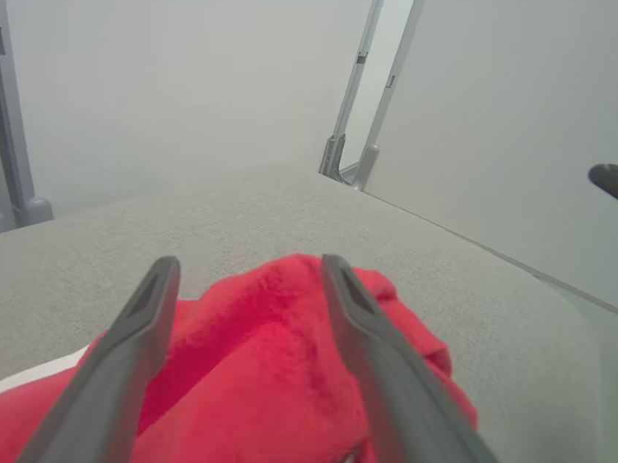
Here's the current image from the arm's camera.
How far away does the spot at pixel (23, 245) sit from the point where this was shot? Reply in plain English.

The spot at pixel (23, 245) sits about 291 millimeters away.

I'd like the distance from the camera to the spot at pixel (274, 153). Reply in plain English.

Approximately 1055 millimeters.

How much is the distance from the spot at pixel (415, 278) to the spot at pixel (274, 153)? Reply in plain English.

Approximately 744 millimeters.

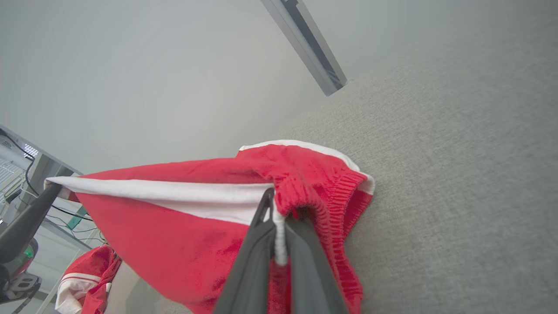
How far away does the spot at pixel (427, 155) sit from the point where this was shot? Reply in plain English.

The spot at pixel (427, 155) sits about 151 millimeters away.

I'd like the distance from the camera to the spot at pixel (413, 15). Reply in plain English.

Approximately 477 millimeters.

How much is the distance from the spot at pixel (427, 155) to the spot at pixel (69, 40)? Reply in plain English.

Approximately 851 millimeters.

